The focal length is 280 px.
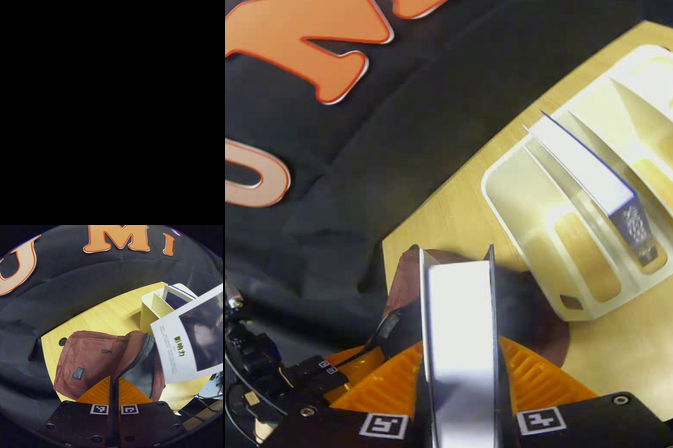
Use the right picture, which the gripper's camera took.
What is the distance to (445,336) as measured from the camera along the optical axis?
11.7 centimetres

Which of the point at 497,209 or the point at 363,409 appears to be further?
the point at 497,209

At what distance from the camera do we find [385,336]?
10.99 inches

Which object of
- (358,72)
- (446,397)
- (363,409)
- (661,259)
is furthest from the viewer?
(358,72)

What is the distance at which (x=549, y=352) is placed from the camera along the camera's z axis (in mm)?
354

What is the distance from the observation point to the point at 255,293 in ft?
2.319

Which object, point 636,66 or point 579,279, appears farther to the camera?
point 579,279

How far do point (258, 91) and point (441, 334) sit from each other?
0.487 metres

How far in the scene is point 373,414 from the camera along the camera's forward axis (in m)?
0.067

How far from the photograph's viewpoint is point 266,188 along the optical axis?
0.496m

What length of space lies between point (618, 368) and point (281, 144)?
0.714 meters

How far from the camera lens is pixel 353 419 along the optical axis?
63mm

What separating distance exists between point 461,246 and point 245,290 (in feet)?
2.292

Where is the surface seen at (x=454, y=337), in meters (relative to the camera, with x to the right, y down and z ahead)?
(0.002, 0.058, 0.116)

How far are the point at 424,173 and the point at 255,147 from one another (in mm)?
397

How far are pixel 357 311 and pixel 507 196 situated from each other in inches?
25.79

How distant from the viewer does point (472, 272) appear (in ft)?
0.409

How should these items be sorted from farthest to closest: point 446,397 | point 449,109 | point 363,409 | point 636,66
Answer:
point 449,109, point 636,66, point 446,397, point 363,409

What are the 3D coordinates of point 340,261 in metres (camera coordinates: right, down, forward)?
(-0.325, 0.128, 0.779)

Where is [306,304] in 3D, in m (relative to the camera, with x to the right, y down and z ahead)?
(-0.470, 0.301, 0.789)

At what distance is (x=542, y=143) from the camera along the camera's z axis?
0.263 meters

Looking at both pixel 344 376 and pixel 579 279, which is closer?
pixel 344 376

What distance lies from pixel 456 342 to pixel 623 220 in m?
0.171
